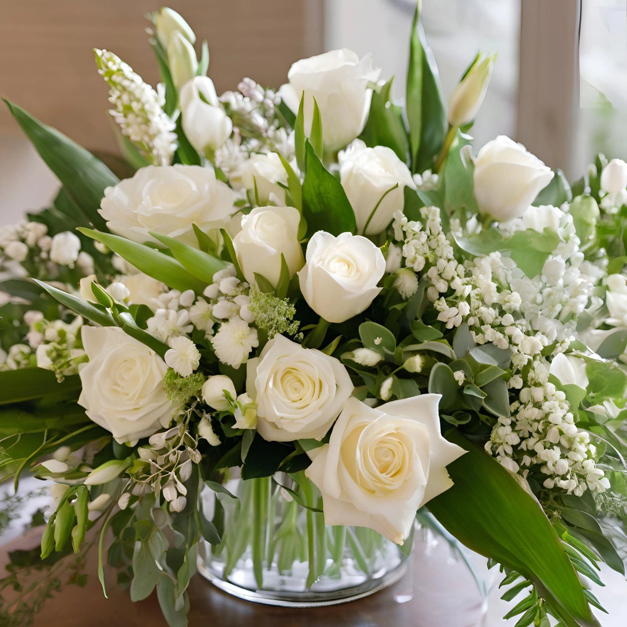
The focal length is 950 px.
What is the true 3D distance from the white rose at (382, 464) to the glass vase at (292, 546)?
=> Best guess: 168 millimetres.
Which of the tulip bud at (203, 115) and the white rose at (382, 464) is at the front, depth-wise?
=> That would be the white rose.
Could you estimate how far the white hyacinth is from the camera?
=> It's 737 millimetres away.
